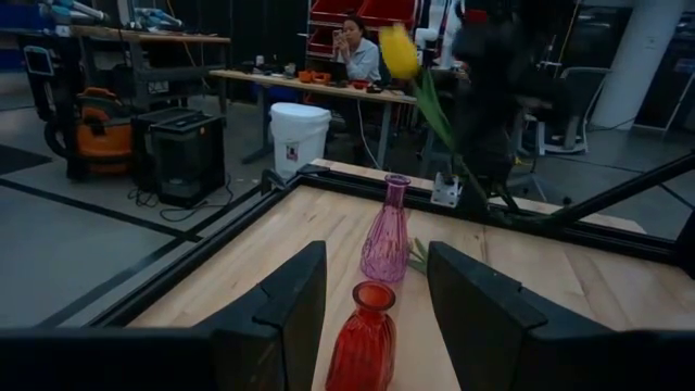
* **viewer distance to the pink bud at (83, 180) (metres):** Not in this picture.
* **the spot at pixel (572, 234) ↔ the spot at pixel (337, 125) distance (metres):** 3.01
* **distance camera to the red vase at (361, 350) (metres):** 0.31
